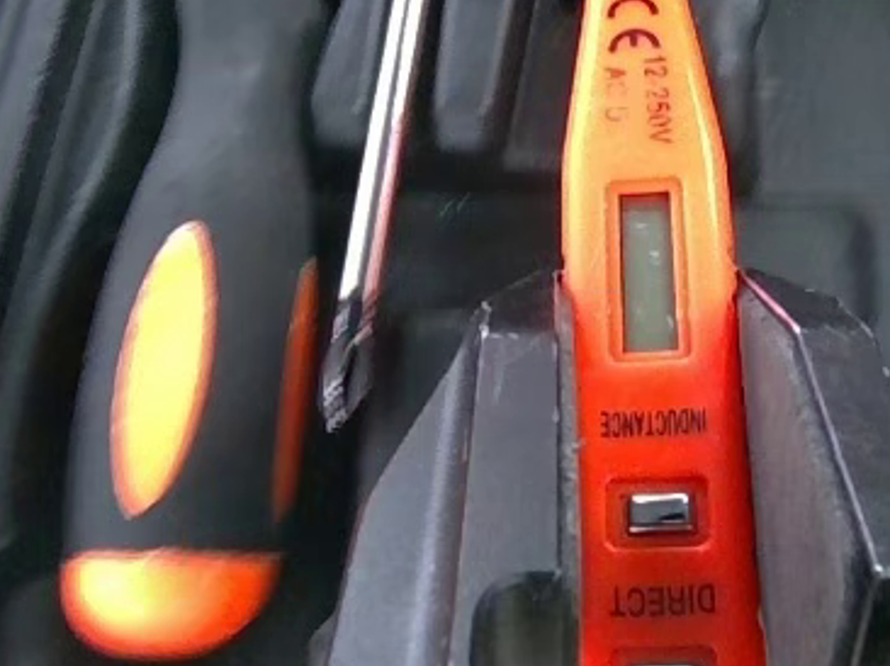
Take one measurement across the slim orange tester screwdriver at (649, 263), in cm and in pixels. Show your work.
Actual size ≈ 1.6 cm
Opposite edges: (564, 267), (729, 261)
Apparent size = √((729 − 564)² + (267 − 261)²) = 165 px
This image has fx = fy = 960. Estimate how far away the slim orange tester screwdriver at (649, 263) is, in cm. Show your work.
Distance from the camera = focal length × actual size / apparent size = 960 × 1.6 / 165 = 9.3 cm
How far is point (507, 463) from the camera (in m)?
0.068
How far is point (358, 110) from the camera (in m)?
0.121
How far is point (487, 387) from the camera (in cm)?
7.7
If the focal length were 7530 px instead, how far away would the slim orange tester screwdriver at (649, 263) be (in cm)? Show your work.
Distance from the camera = focal length × actual size / apparent size = 7530 × 1.6 / 165 = 73.0 cm
